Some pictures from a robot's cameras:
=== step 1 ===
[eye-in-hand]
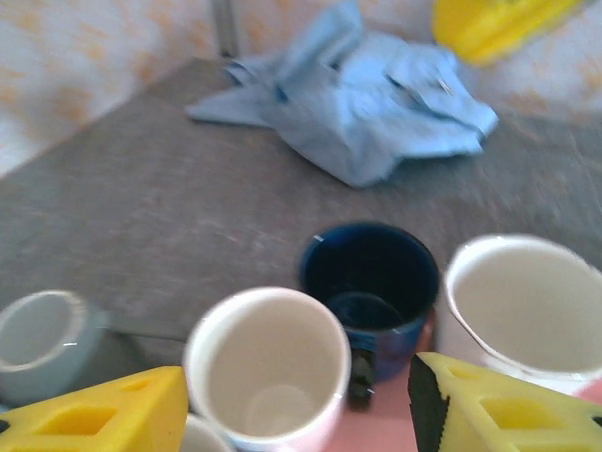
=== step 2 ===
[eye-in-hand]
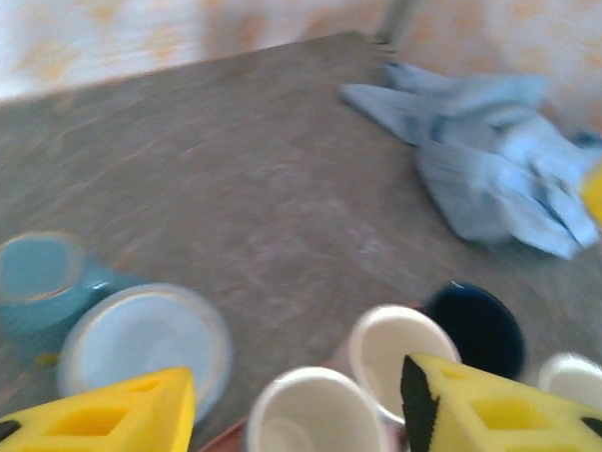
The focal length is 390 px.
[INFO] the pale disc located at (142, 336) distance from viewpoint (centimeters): 25
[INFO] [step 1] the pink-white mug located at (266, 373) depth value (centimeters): 26
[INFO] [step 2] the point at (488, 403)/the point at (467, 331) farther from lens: point at (467, 331)
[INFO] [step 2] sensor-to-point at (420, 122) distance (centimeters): 58
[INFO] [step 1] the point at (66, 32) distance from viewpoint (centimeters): 53
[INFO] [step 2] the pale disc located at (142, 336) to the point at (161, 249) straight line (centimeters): 15
